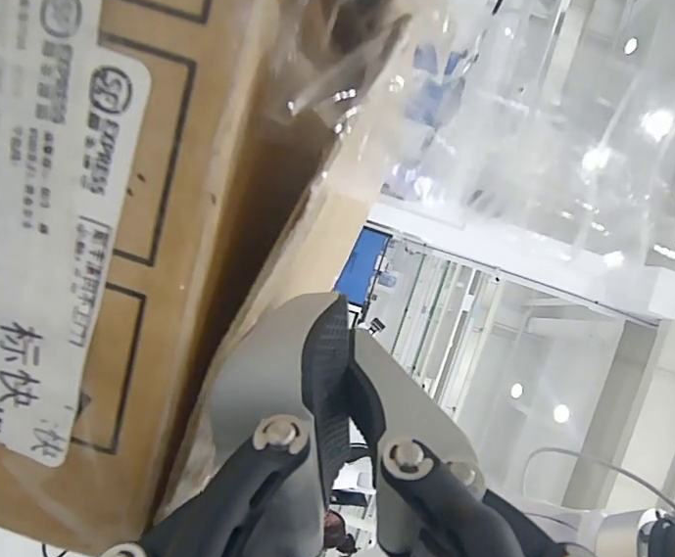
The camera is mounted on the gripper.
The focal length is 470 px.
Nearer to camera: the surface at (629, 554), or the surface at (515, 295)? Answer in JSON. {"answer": "surface at (629, 554)"}
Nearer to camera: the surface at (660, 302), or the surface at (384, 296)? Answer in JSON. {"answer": "surface at (660, 302)"}
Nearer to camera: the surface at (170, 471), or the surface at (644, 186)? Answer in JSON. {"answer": "surface at (170, 471)"}
